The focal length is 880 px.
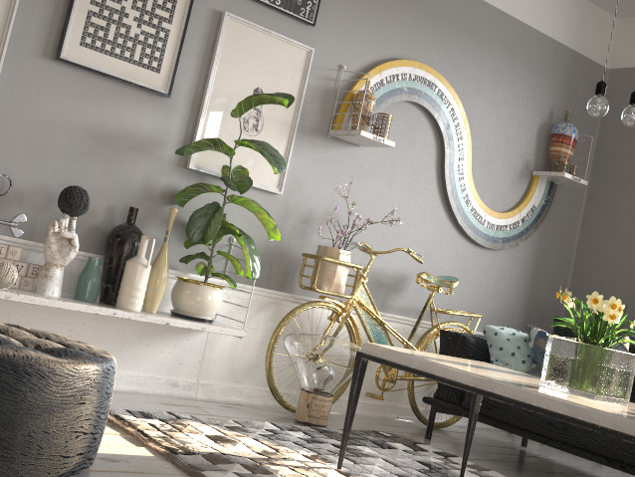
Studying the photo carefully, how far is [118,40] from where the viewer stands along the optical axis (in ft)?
13.1

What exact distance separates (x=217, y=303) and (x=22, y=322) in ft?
2.84

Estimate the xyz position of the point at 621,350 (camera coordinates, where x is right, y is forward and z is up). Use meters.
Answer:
(1.54, 4.51, -0.56)

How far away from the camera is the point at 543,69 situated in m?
5.86

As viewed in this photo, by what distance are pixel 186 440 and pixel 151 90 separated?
5.50 feet

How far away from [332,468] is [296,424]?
3.12 feet

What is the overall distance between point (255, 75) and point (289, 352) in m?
1.40

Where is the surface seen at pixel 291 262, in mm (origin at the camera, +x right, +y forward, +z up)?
(-141, 4730, -126)

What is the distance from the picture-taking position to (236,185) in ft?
13.2

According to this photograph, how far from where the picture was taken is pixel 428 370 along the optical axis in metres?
3.10

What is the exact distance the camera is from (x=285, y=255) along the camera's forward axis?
4.70m

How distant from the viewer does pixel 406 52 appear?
5.09 m

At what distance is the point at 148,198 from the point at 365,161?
4.48 feet

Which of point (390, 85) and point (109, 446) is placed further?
point (390, 85)

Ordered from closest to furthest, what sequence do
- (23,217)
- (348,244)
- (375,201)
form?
(23,217), (348,244), (375,201)

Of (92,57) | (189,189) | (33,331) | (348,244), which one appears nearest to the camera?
(33,331)

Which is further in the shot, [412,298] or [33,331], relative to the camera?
[412,298]

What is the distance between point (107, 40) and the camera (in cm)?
395

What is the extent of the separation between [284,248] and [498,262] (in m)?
1.72

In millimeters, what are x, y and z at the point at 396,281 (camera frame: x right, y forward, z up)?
(466, 5215, -250)

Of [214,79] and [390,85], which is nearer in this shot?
[214,79]

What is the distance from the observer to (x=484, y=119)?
18.2ft

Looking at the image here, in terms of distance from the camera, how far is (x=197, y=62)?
168 inches
